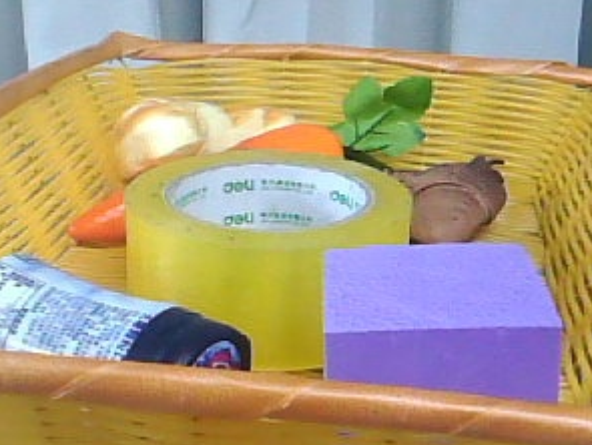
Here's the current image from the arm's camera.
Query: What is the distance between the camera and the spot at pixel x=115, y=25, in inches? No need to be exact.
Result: around 29in
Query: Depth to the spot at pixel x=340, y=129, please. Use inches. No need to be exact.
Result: around 21in
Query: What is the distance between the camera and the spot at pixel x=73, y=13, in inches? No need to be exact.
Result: around 29in
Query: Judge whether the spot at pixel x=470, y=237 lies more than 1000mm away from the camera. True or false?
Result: false
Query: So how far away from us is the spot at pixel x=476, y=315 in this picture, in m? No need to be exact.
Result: around 0.26m
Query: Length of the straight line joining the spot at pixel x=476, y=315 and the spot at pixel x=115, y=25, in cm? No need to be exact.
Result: around 53cm
